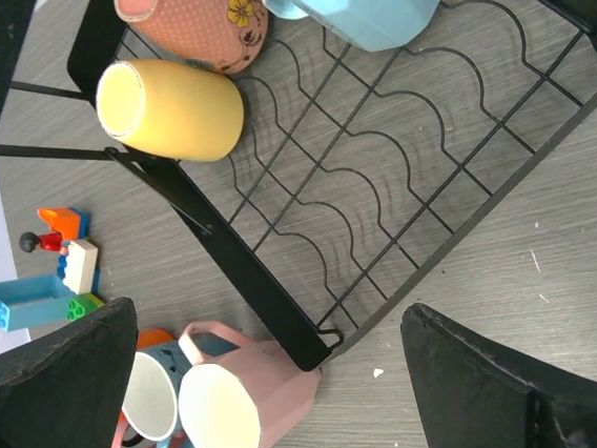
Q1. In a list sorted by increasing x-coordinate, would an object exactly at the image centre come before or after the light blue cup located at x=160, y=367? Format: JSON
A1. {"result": "after"}

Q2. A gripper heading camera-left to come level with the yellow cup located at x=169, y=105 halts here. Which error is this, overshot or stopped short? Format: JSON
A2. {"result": "stopped short"}

